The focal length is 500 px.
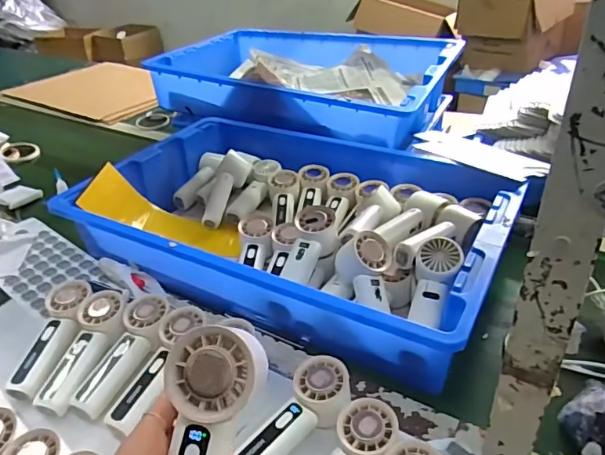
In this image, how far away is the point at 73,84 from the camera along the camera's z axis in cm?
198.8

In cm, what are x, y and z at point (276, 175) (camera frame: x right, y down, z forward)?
(-5.0, -10.0, 95.2)

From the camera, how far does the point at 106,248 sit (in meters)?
0.807

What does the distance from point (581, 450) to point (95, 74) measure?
6.890ft

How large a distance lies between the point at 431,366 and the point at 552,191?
281 millimetres

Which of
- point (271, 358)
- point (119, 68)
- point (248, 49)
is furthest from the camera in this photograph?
point (119, 68)

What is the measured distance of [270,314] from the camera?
64.5 centimetres

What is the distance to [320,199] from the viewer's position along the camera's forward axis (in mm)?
905

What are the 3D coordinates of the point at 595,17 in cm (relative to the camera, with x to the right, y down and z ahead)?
(15.9, -11.4, 26.9)

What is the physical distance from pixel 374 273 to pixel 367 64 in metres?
0.904

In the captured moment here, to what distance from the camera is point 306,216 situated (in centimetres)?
71.1

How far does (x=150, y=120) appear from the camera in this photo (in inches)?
56.94

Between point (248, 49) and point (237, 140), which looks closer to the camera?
point (237, 140)

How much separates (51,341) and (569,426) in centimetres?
59.9

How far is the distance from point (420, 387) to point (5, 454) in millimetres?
424

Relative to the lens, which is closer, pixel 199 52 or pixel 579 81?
pixel 579 81

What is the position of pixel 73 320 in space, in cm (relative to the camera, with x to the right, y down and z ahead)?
(-29.1, 11.8, 63.0)

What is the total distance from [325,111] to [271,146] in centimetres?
13.1

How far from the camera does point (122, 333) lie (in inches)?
23.90

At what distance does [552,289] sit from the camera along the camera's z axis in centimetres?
35.4

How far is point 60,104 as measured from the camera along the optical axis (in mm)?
1957

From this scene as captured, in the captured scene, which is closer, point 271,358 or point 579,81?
point 579,81

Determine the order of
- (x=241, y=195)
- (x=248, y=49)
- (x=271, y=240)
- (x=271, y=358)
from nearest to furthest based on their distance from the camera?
(x=271, y=358), (x=271, y=240), (x=241, y=195), (x=248, y=49)
